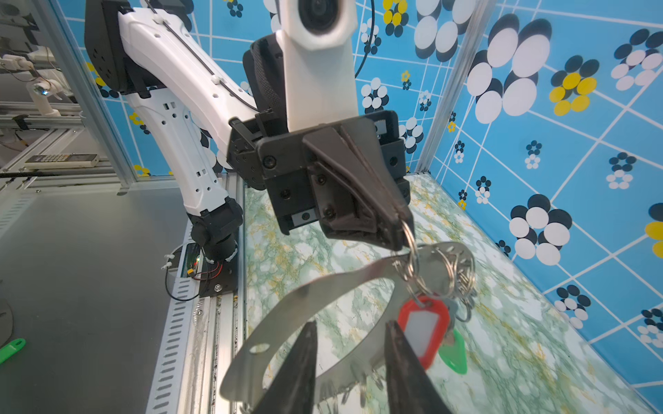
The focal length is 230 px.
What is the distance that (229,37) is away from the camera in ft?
1.831

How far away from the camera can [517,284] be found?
2.024 ft

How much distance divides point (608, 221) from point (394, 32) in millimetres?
687

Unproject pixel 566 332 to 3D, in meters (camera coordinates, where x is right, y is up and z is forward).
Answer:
(0.493, -0.286, 0.533)

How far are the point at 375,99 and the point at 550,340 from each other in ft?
2.473

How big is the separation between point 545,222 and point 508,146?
8.85 inches

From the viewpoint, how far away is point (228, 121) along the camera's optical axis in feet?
0.832

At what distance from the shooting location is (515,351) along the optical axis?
1.588 ft

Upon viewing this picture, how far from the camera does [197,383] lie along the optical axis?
36.6 centimetres

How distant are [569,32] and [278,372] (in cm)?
83.2

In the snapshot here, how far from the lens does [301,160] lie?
0.145 metres

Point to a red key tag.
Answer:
(423,326)

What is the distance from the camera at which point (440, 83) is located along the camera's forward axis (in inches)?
32.55

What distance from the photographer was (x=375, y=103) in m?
0.789

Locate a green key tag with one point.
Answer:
[453,354]

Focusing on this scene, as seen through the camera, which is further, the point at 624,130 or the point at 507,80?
the point at 507,80

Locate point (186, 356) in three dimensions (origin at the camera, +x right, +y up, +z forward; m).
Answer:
(-0.275, -0.245, 0.389)

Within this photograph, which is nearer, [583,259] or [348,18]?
[348,18]

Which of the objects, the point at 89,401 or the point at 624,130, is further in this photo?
the point at 624,130
